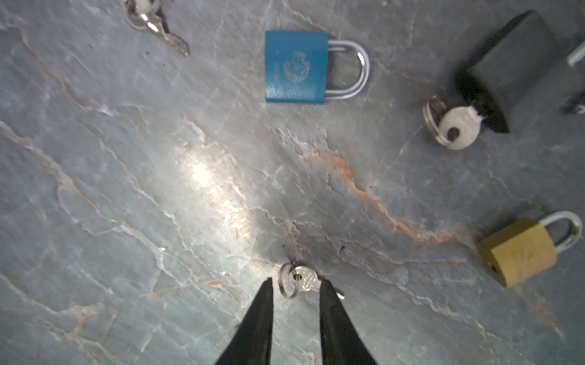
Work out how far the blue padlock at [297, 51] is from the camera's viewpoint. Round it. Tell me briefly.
Roughly 3 in.
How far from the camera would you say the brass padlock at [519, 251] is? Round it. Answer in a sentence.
I'd say 4 in.
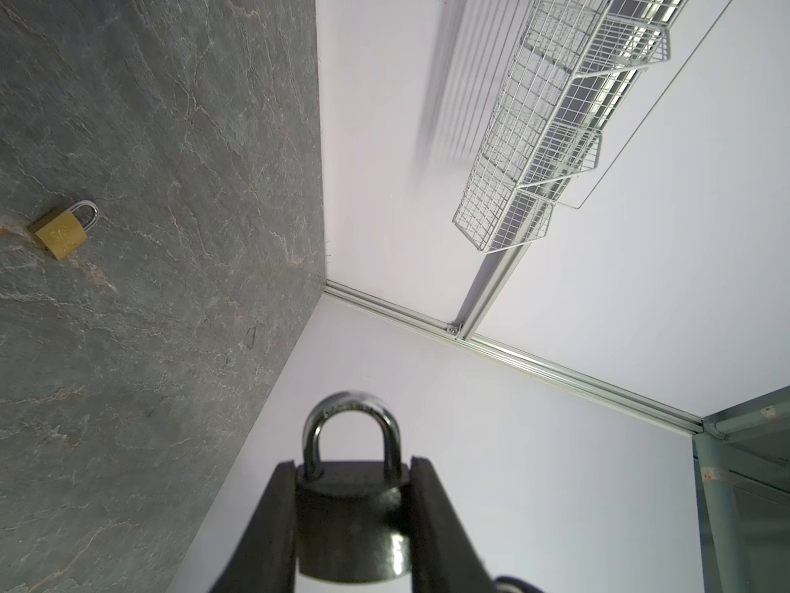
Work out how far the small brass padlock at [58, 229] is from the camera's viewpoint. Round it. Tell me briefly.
Roughly 9 in.
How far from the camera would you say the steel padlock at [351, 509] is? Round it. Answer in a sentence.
I'd say 3 in.
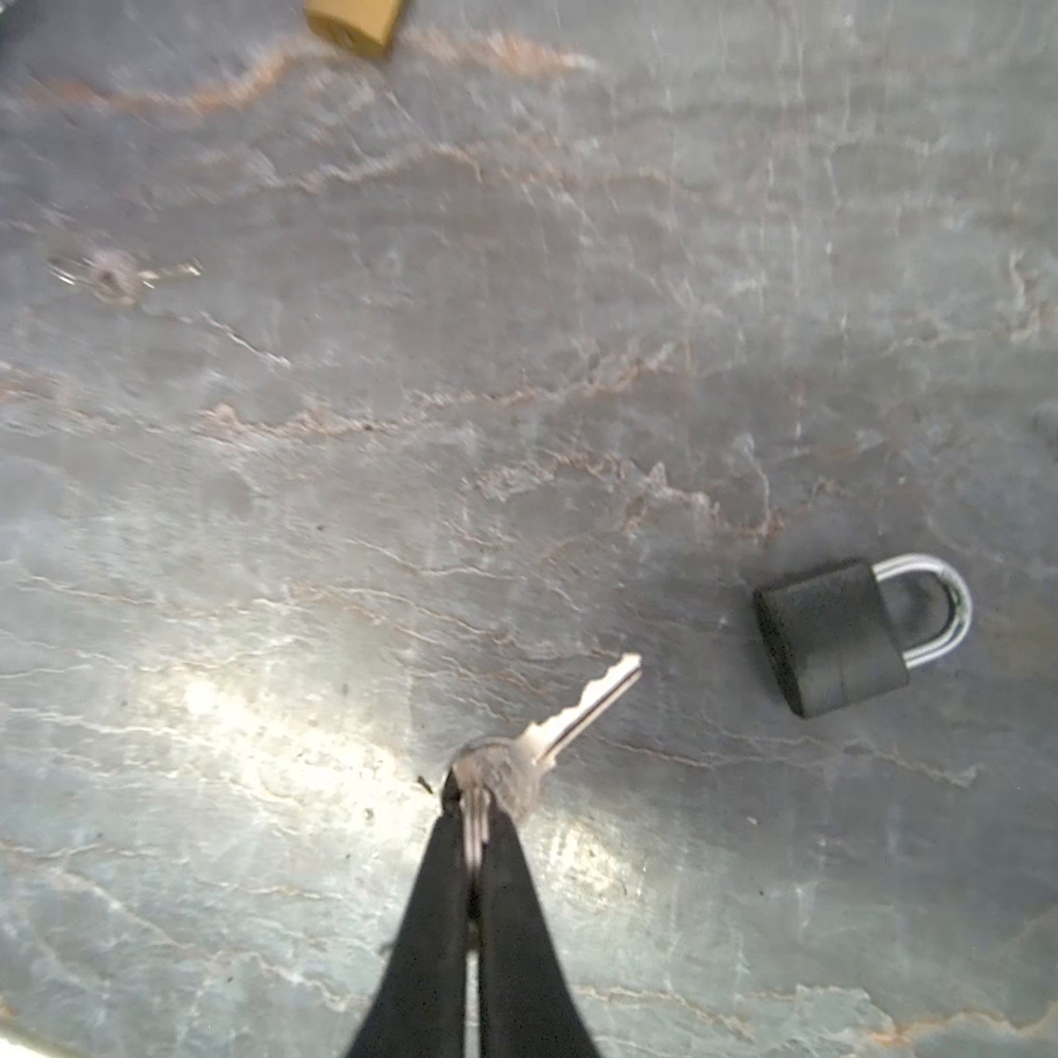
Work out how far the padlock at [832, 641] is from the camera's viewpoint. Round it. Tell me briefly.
Roughly 6 in.
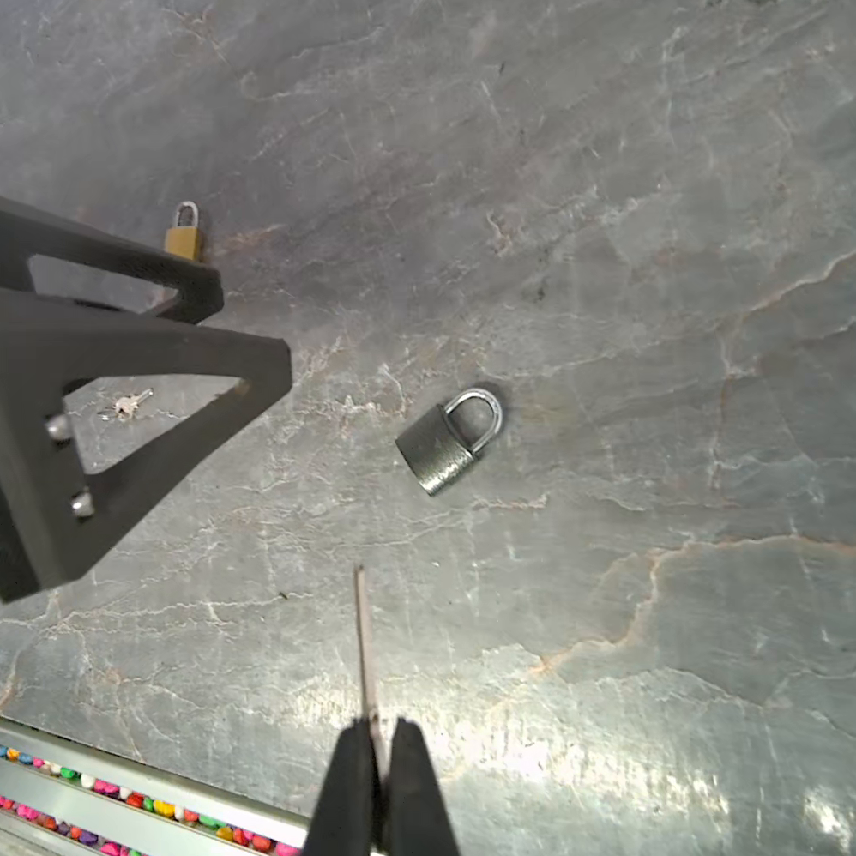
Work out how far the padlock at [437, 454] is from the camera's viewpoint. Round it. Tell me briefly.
Roughly 11 in.
